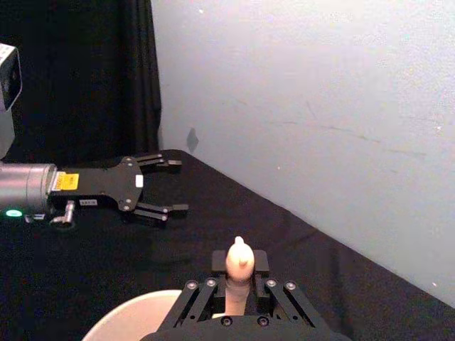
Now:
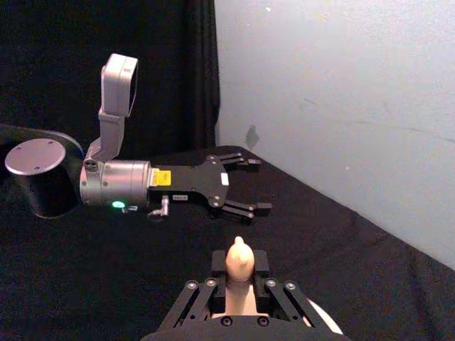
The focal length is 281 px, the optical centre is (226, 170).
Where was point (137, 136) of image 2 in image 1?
[71, 141]
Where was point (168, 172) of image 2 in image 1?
[76, 175]
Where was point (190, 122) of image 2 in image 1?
[130, 126]
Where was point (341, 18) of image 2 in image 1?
[266, 21]
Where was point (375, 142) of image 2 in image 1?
[301, 141]
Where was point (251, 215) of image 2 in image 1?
[164, 218]
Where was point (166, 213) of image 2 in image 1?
[68, 220]
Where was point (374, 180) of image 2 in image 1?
[302, 178]
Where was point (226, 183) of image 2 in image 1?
[140, 185]
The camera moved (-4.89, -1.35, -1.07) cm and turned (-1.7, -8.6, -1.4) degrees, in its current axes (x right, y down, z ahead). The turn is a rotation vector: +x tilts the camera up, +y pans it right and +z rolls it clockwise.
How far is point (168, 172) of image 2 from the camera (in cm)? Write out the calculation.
In image 1: (76, 175)
Lens distortion: small
With the camera's turn undone = (76, 175) rotated by (1.7, 8.6, 1.4) degrees = (127, 164)
Parallax in x = 127 - 168 = -41 px
Pixels from centre = 127 - 226 = -99 px
Depth = (focal length × move right - pixels from centre × move ahead) / parallax = (281 × (-4.89) - (-99) × (-1.07)) / (-41) = (-1374.09 - 105.93) / (-41) = -1480.02 / (-41) = 36.1 cm
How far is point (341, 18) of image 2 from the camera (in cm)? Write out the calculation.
In image 1: (266, 21)
Lens distortion: small
With the camera's turn undone = (266, 21) rotated by (1.7, 8.6, 1.4) degrees = (315, 6)
Parallax in x = 315 - 341 = -26 px
Pixels from centre = 315 - 226 = 89 px
Depth = (focal length × move right - pixels from centre × move ahead) / parallax = (281 × (-4.89) - 89 × (-1.07)) / (-26) = (-1374.09 - (-95.23)) / (-26) = -1278.86 / (-26) = 49.2 cm
